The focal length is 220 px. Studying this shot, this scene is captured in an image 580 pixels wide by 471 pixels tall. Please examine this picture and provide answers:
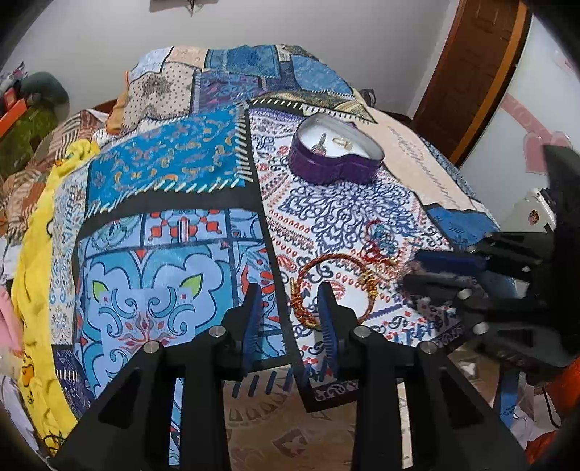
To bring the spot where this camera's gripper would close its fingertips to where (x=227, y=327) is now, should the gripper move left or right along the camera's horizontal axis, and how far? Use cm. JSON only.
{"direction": "left", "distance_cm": 2.6}

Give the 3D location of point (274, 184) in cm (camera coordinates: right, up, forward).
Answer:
(-1.5, 4.6, 20.9)

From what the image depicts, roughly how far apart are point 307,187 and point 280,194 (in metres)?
0.026

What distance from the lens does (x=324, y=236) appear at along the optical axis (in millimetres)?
177

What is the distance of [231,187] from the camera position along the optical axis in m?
0.191

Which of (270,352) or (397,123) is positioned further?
(397,123)

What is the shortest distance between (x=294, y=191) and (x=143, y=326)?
16.9cm

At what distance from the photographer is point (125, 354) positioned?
9.7 centimetres

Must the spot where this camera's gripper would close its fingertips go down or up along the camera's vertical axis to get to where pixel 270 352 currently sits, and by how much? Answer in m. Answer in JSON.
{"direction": "down", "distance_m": 0.037}

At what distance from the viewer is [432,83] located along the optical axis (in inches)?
54.88

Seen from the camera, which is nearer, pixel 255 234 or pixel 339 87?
pixel 255 234

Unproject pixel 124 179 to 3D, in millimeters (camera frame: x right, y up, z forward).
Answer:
(-177, 58, 184)

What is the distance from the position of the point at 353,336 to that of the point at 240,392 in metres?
0.079

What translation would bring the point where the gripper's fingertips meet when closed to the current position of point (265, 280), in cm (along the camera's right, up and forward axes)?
(-1.7, 0.3, 1.7)

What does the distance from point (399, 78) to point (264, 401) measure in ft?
7.420

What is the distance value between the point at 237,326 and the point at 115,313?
0.326 feet

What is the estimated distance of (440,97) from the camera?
1358mm

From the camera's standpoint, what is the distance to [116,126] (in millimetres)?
419

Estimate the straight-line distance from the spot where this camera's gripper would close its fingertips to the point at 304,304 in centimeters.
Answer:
2.2

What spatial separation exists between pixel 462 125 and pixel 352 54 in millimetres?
1023

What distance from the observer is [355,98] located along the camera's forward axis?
643 mm

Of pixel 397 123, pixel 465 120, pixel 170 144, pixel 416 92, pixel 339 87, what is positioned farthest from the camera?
pixel 416 92

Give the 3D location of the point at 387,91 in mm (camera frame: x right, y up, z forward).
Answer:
(882, 1299, 1595)

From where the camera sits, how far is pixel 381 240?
0.180 m

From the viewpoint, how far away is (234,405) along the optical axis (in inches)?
3.83

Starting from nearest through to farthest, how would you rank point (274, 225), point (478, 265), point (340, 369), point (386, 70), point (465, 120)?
point (340, 369), point (478, 265), point (274, 225), point (465, 120), point (386, 70)

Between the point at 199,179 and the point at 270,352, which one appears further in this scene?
the point at 199,179
